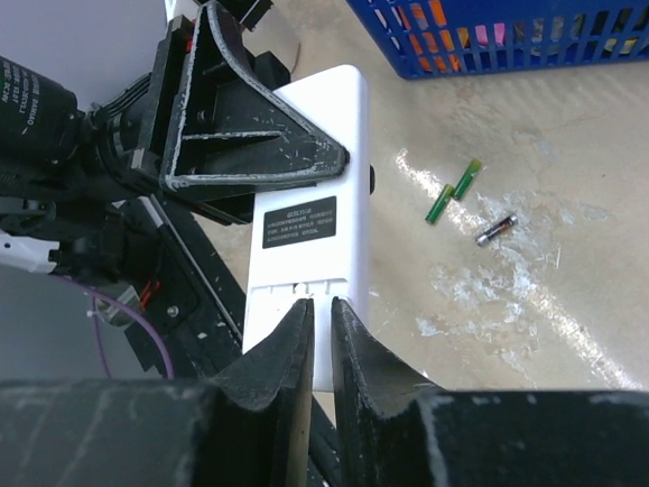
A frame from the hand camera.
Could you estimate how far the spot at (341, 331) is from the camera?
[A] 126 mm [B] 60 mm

A

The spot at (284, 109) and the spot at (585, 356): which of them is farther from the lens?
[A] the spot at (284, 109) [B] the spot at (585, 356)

B

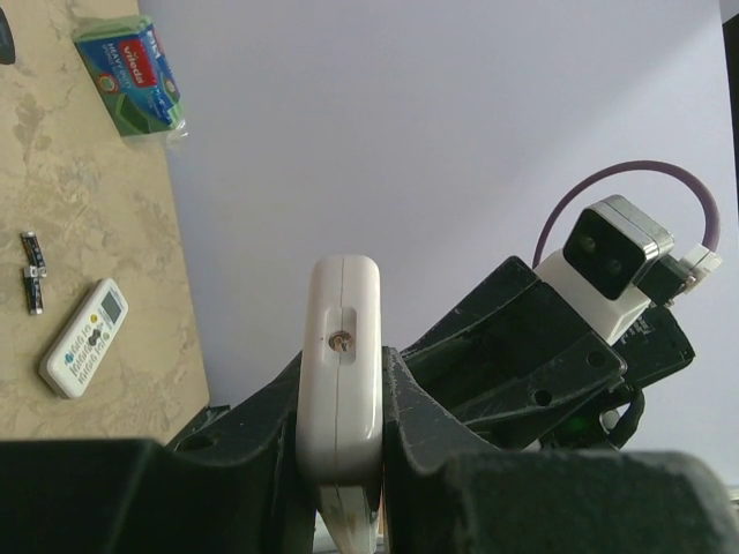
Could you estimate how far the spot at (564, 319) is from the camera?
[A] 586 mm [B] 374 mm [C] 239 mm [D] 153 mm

C

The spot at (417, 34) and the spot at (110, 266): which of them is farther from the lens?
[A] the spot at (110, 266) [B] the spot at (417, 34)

B

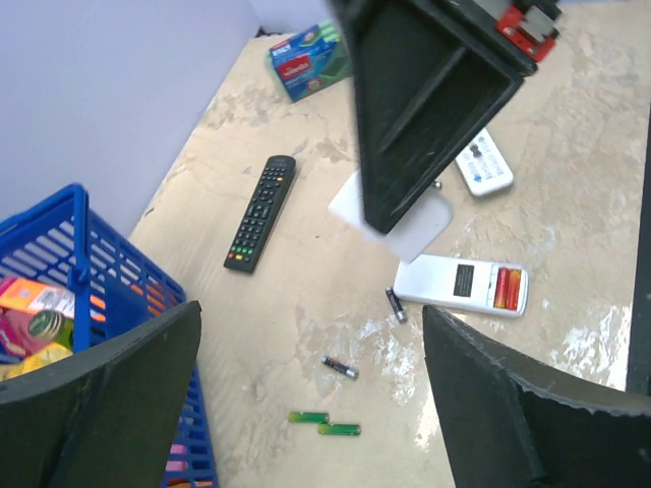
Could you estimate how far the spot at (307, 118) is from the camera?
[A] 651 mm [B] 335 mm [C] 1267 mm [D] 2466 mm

A

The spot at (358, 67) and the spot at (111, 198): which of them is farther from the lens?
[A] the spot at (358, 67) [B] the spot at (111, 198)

B

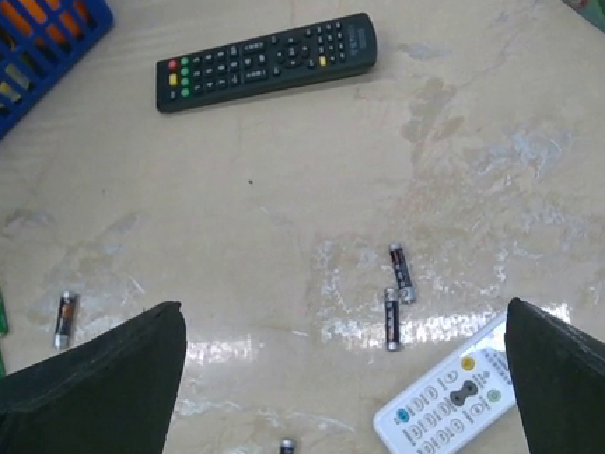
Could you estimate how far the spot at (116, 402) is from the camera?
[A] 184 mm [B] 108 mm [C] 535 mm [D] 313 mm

B

